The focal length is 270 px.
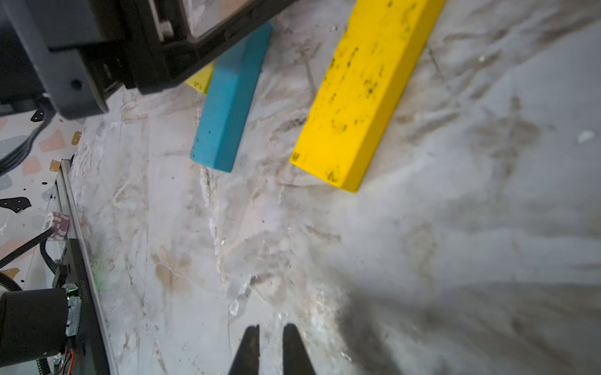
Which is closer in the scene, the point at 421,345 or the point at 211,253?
the point at 421,345

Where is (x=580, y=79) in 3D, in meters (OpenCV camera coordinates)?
(0.078, -0.029, 0.085)

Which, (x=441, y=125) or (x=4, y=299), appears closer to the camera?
(x=441, y=125)

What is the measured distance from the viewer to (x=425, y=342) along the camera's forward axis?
96mm

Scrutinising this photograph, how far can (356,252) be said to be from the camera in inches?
4.49

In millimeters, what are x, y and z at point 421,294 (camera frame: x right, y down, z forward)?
(41, 34, 99)

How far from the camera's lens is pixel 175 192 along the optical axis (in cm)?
20.4

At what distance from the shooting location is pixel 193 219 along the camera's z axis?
184mm

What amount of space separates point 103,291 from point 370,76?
0.30m

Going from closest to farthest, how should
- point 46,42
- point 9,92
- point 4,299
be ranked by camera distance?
point 46,42, point 9,92, point 4,299

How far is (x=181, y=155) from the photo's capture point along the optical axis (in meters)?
0.21

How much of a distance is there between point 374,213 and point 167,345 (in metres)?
0.17

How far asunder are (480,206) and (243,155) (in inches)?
4.67

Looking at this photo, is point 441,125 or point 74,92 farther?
point 441,125

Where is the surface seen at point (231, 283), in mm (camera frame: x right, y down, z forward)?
(-40, 51, 152)

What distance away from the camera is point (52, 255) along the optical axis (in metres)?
0.38

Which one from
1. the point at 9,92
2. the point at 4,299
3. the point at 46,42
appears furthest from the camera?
the point at 4,299

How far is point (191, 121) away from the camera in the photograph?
206 mm

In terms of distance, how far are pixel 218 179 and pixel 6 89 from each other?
0.11m

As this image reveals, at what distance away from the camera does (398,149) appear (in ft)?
0.36

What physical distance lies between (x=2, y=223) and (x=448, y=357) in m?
0.68

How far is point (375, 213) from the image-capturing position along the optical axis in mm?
112

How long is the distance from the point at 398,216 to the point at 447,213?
0.02 m
